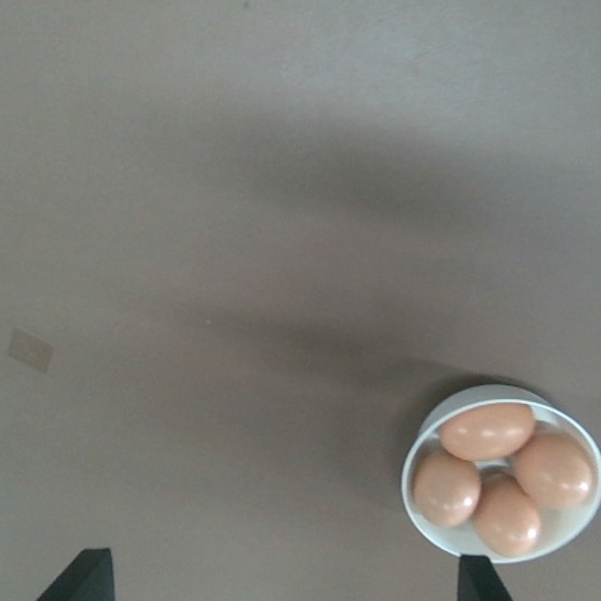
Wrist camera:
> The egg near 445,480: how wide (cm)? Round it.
4 centimeters
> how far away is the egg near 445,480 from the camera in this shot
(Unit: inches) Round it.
14 inches
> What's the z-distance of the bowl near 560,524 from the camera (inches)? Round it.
15 inches
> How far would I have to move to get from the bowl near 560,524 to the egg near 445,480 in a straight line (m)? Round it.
0.08 meters
